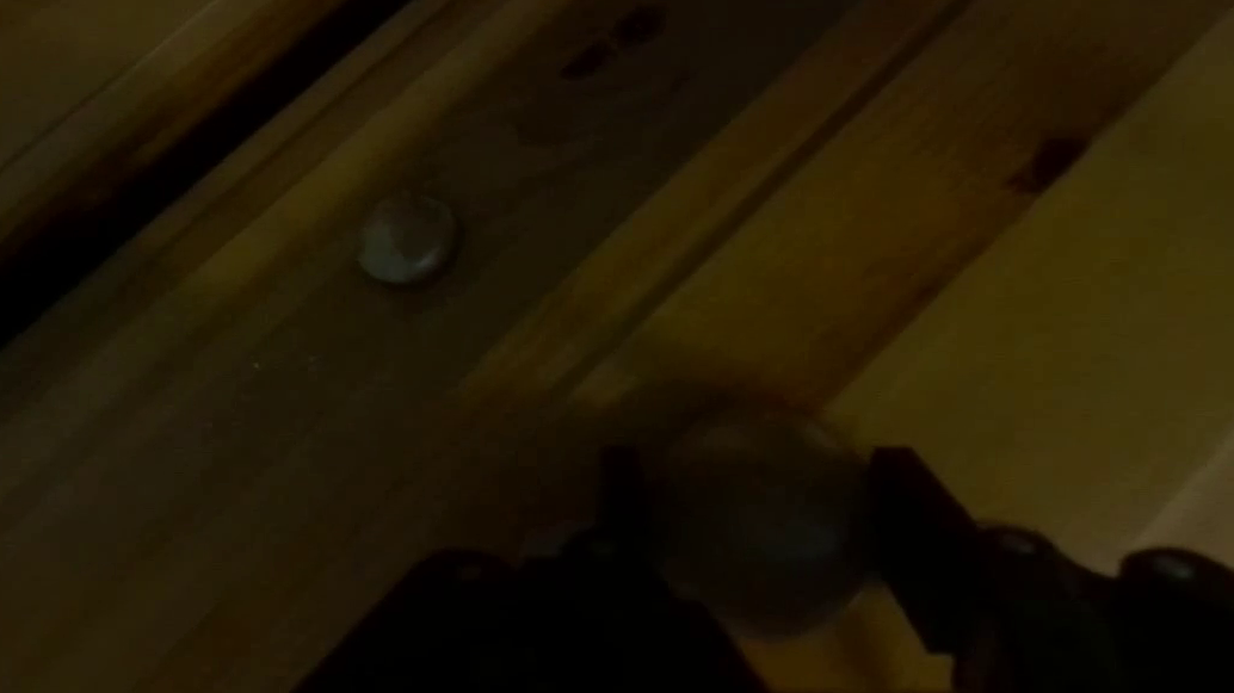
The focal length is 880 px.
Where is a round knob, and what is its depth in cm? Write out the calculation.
Location: (766, 534)
Edges: (751, 410), (766, 638)
Apparent size = √((766 − 751)² + (638 − 410)²) = 228 px
Actual size ≈ 4.6 cm
Distance = focal length × actual size / apparent size = 880 × 4.6 / 228 = 17.8 cm
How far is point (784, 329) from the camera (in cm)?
20.4
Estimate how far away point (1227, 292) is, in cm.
19.5
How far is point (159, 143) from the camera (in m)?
0.426
